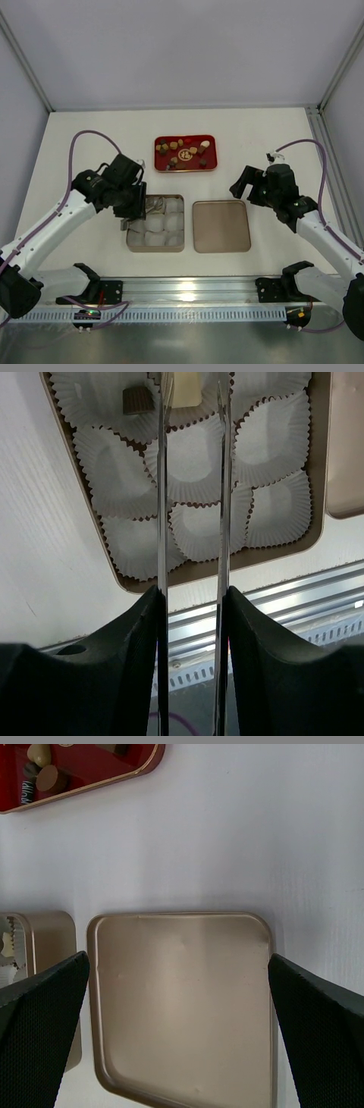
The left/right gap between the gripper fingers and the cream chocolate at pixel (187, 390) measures 4 millimetres left.
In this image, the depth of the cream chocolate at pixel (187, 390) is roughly 215 millimetres.
